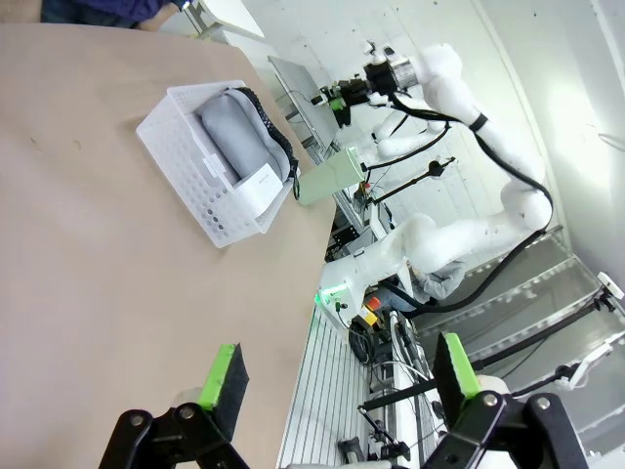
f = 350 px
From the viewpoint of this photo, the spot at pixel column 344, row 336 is 106.8 cm away.
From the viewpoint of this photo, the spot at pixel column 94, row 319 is 25.3 cm away.
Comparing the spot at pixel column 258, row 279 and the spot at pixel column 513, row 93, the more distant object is the spot at pixel column 513, row 93.
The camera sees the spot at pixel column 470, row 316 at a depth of 354.0 cm.
